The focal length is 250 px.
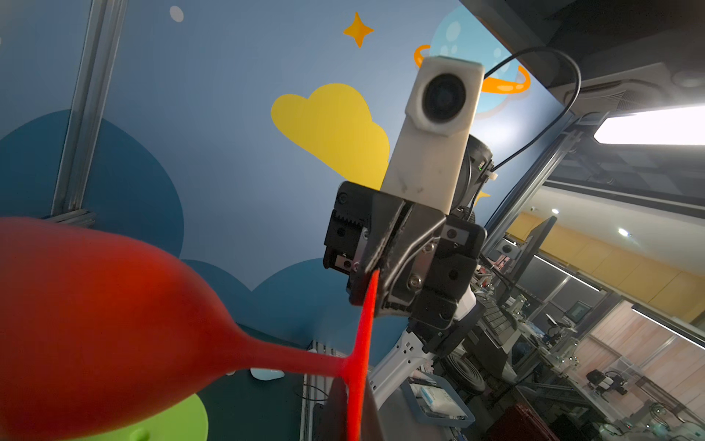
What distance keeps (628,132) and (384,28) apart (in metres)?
0.55

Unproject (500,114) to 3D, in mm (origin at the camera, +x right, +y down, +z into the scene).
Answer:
(407, -313, 657)

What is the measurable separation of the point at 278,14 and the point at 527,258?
0.74 m

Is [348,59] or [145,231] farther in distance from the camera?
[145,231]

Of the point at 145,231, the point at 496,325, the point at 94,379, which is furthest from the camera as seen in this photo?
the point at 496,325

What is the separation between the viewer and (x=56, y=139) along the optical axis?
1.728ft

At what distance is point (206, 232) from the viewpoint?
0.67 metres

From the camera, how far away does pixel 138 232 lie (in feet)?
2.11

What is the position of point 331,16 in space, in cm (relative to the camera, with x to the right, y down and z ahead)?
(-3.8, -45.8, 54.1)

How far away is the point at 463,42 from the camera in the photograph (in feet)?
1.95

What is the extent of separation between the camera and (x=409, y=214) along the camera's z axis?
14.2cm

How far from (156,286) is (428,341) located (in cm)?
45.3

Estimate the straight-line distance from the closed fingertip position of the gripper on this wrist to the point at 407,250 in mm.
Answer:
65

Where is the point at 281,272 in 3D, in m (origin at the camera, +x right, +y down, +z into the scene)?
(-0.199, 0.093, 0.737)

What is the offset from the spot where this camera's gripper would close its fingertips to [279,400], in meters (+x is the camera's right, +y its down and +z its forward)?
(-0.164, 0.311, 0.499)

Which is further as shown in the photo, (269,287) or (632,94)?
(632,94)

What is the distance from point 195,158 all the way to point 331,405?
68.3cm

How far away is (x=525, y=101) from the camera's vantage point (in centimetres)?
65.5

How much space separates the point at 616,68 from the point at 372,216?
8.612ft

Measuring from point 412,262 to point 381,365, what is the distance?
45.0 centimetres

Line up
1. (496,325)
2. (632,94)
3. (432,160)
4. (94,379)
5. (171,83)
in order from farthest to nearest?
1. (632,94)
2. (496,325)
3. (171,83)
4. (432,160)
5. (94,379)

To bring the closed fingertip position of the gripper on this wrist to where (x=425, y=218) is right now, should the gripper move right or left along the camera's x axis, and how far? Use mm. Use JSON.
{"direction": "right", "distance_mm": 44}

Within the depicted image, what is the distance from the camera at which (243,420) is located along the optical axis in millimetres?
516

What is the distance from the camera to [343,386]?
0.09 metres

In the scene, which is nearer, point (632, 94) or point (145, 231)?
point (145, 231)

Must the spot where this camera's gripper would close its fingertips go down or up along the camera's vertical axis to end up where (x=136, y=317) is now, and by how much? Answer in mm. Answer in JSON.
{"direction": "up", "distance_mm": 23}

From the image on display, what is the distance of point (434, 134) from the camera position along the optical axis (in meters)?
0.15
